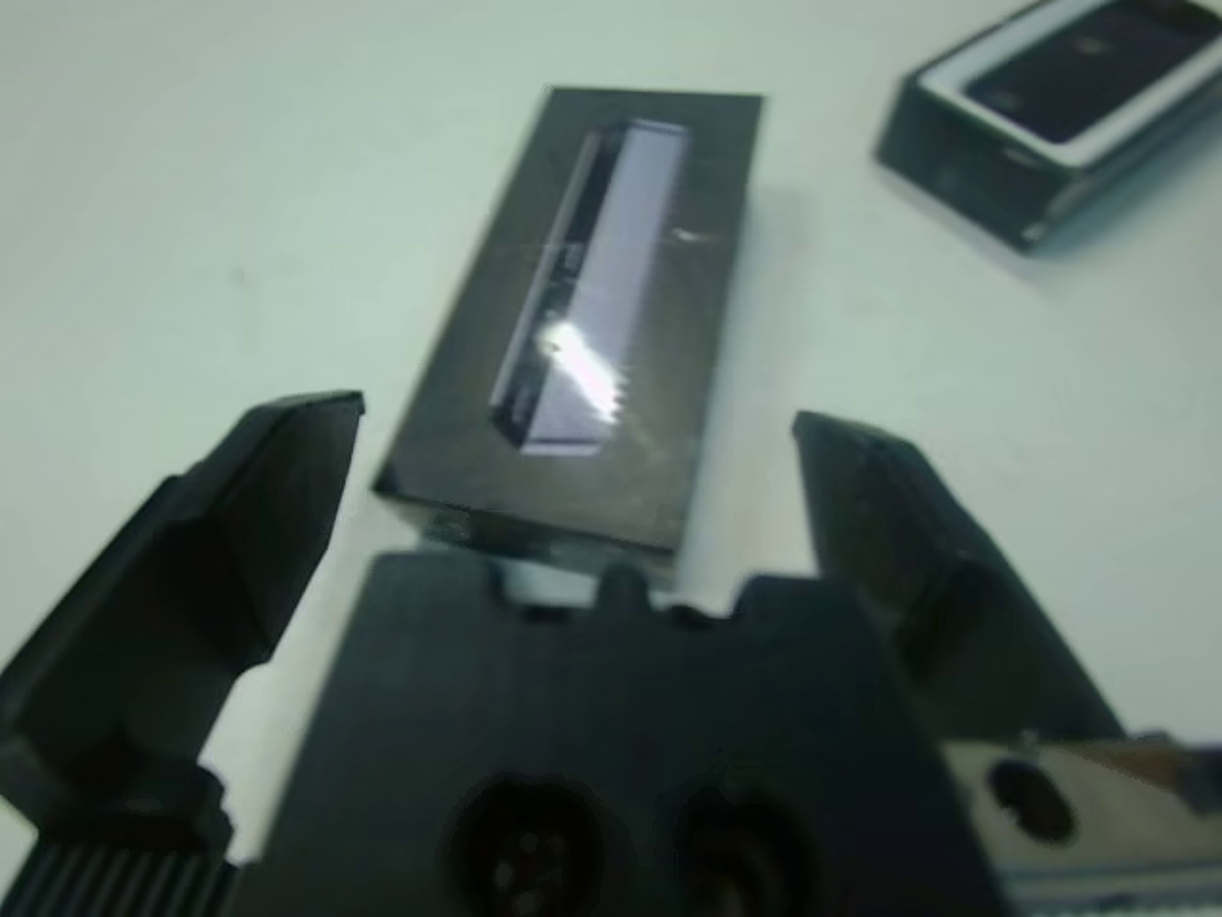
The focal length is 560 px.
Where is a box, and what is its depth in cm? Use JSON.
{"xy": [548, 438], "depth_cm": 9.6}
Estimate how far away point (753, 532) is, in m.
0.110
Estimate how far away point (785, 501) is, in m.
0.112
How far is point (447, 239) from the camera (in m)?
0.154
